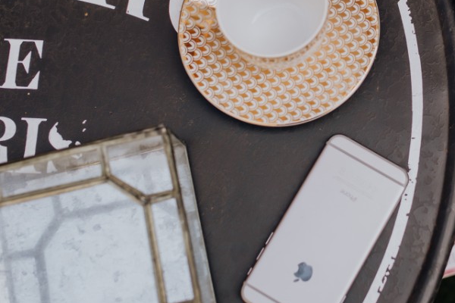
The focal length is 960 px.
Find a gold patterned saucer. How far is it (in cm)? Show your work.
Position in the image: (296, 75)
Edge pixels: (182, 60), (379, 26)
Apparent size = √((379 - 182)² + (60 - 26)²) = 200 px
Physical size ≈ 14.5 cm
Depth = focal length · physical size / apparent size = 960 · 14.5 / 200 = 69.6 cm
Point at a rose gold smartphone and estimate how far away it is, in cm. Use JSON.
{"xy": [324, 237], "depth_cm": 67.2}
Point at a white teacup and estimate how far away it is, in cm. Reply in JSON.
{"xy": [273, 2], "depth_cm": 70.6}
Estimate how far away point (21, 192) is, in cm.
64.5
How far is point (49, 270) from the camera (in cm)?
64.4
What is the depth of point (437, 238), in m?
0.680
